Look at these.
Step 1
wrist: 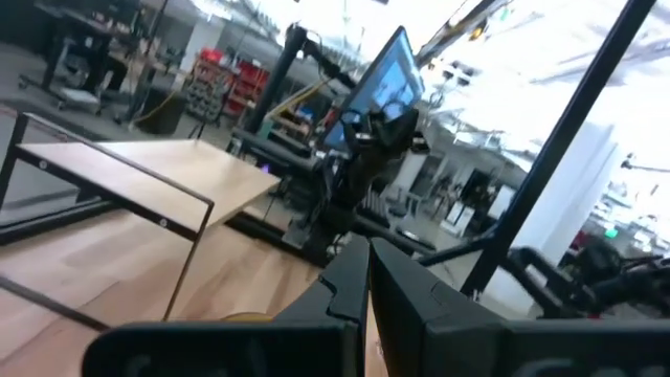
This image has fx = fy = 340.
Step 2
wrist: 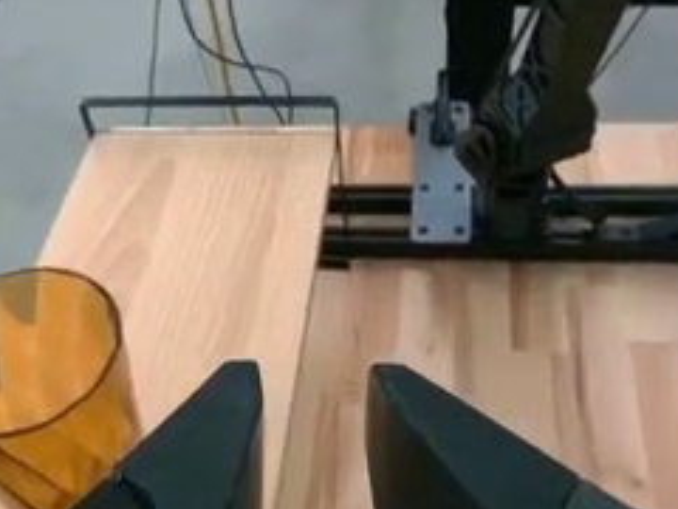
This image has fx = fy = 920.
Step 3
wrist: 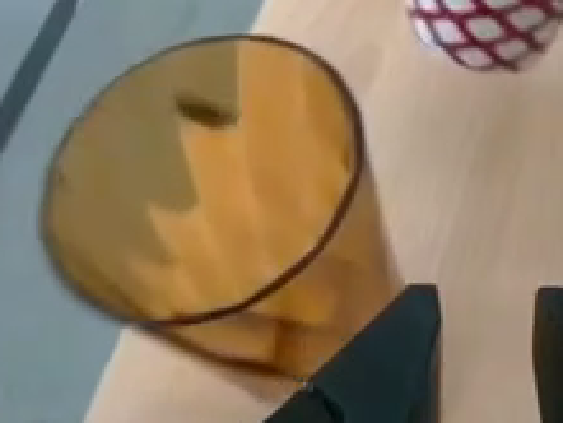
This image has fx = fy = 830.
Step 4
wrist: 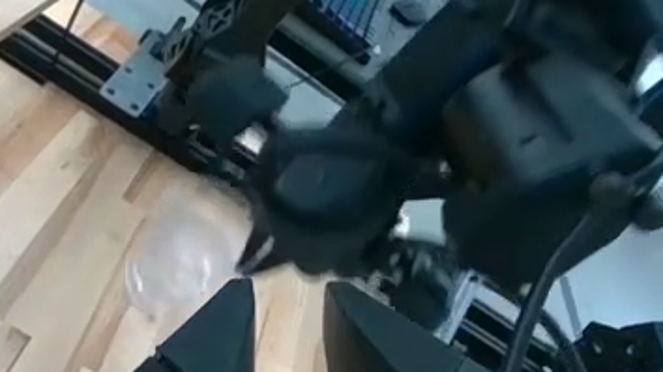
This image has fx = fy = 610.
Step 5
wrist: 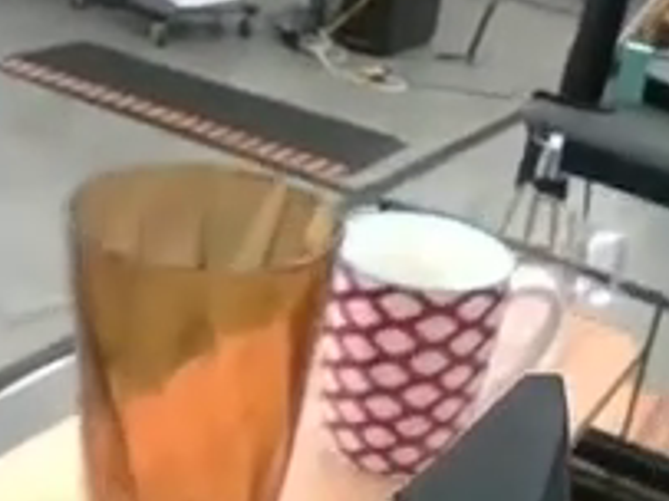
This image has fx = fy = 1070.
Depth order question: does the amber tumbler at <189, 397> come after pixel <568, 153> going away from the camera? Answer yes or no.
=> no
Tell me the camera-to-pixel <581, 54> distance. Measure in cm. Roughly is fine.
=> 109 cm, roughly.
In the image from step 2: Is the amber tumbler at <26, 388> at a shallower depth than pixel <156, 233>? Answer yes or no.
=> yes
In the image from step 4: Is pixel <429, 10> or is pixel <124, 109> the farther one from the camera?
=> Looks like pixel <429, 10>.
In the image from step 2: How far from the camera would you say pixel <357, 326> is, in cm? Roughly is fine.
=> 76 cm, roughly.
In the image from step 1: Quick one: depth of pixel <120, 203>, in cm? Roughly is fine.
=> I'd estimate 35 cm.
